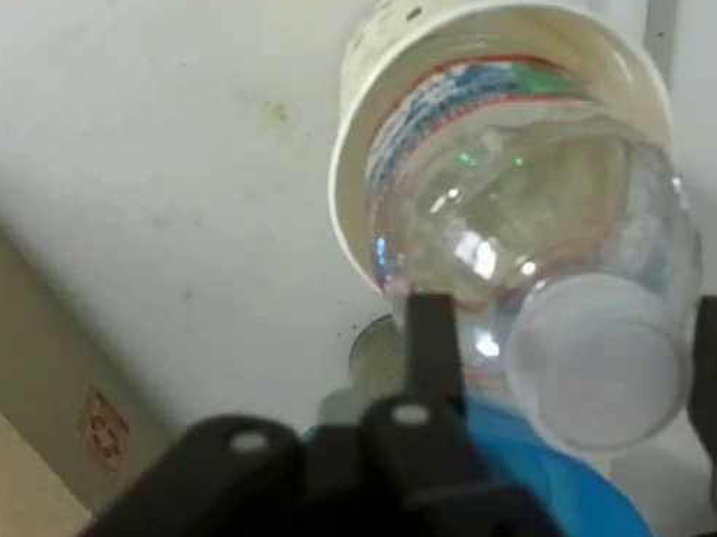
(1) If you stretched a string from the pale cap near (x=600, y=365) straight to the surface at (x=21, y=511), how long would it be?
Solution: About 21 cm.
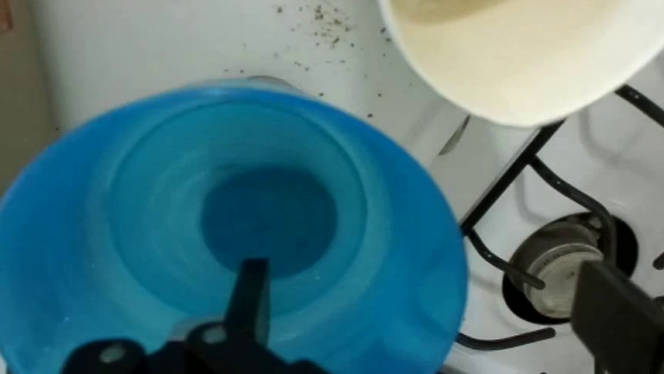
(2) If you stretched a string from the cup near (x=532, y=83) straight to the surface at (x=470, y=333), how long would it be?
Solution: About 29 cm.
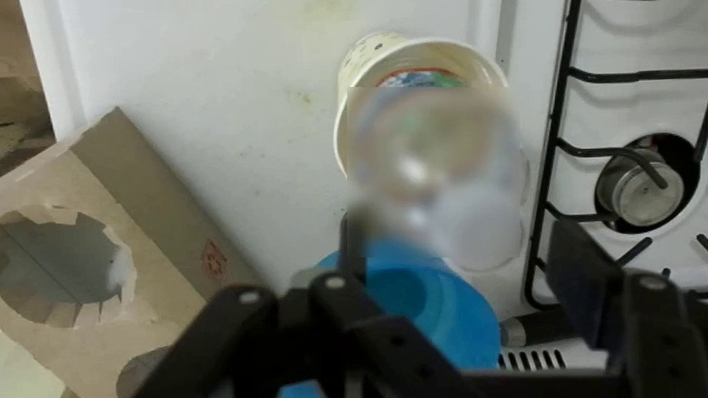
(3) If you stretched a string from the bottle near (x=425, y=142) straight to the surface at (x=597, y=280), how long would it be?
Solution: About 7 cm.
